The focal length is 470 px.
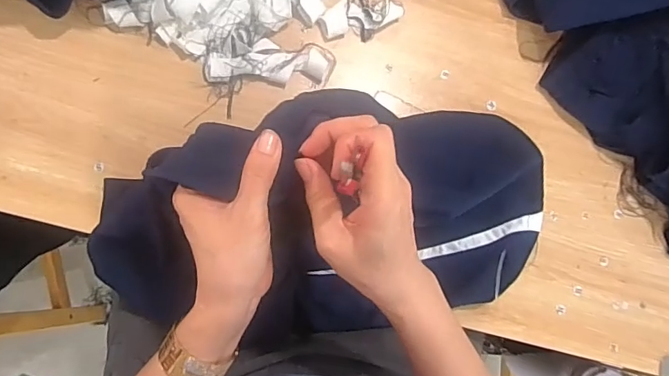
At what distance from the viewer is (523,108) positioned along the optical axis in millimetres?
577

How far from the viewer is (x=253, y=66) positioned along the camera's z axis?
1.695ft

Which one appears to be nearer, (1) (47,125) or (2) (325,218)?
(2) (325,218)

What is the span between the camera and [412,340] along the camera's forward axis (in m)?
0.32

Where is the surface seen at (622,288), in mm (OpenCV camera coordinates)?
(340, 120, 574)

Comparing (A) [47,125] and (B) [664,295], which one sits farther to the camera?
(B) [664,295]

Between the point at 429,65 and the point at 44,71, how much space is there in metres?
0.43

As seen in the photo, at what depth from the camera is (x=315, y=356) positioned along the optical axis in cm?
48.4

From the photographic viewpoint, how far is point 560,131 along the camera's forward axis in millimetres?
583

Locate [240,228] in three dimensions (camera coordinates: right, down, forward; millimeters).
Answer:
(-59, 25, 291)

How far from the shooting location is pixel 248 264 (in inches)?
11.59

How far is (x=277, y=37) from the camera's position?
0.54 metres

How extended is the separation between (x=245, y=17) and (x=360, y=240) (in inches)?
13.33

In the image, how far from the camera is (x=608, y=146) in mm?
577

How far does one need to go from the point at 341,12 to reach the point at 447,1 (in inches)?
5.41

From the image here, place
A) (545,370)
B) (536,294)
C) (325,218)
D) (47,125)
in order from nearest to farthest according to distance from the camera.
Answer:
(325,218)
(47,125)
(536,294)
(545,370)

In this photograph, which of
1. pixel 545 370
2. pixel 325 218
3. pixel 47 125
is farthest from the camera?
pixel 545 370

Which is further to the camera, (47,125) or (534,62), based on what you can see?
(534,62)

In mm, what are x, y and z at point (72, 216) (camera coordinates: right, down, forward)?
(-277, 30, 482)

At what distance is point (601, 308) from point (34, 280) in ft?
4.00

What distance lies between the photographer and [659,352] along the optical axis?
57.0cm

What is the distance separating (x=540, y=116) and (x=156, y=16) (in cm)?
45.1

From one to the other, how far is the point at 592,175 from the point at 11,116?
661 millimetres
